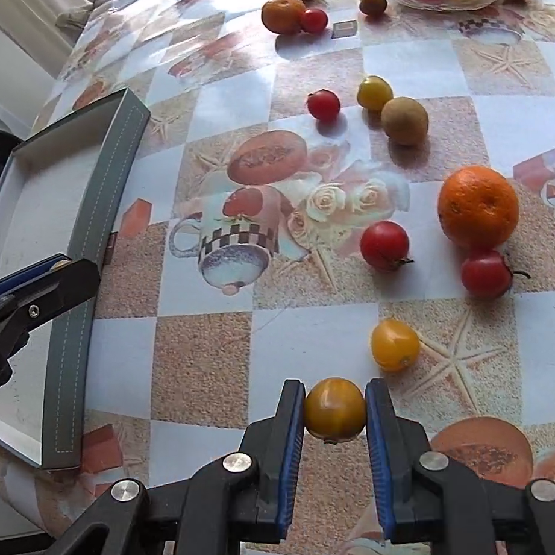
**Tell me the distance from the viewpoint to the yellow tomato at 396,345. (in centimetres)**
15.3 cm

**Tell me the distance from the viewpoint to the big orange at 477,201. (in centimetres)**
14.5 cm

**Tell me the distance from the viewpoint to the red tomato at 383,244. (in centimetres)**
16.4 cm

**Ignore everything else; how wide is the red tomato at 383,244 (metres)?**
0.022 m

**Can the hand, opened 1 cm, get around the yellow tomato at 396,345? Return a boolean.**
false

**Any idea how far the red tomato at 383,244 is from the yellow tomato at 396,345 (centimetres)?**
4.5 cm

